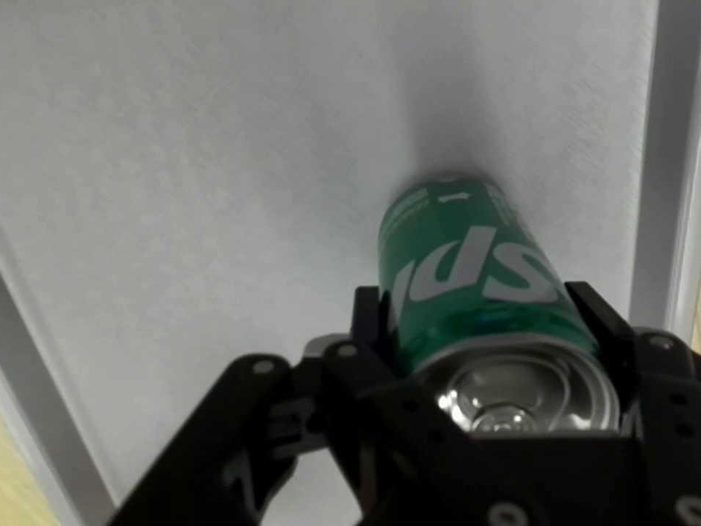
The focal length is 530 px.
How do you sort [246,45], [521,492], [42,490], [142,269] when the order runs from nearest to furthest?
1. [521,492]
2. [246,45]
3. [142,269]
4. [42,490]

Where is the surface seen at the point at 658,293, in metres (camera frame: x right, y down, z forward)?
(0.125, 0.012, 0.211)

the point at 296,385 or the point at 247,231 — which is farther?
the point at 247,231

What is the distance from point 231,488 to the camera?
0.306ft

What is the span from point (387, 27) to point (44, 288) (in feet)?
0.591

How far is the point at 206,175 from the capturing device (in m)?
0.210

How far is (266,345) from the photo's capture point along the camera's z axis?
245 millimetres

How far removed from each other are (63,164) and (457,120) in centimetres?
15.2

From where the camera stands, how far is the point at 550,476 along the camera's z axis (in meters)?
0.083

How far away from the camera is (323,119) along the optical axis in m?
0.197

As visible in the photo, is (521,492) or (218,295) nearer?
(521,492)

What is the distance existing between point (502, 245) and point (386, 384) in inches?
2.47

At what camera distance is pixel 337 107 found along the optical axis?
0.640 ft

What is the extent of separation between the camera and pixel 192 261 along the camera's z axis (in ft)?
0.745

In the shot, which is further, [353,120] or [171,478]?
[353,120]

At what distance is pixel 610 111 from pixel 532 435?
0.471 feet

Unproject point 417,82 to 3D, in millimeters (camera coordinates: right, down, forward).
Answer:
(24, -65, 189)

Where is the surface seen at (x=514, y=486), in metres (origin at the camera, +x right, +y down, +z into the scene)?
(0.023, 0.031, 0.073)

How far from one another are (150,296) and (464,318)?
16.1 centimetres

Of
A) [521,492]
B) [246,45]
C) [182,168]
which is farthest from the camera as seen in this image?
[182,168]

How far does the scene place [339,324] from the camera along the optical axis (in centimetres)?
23.7

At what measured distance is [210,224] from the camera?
0.718 ft
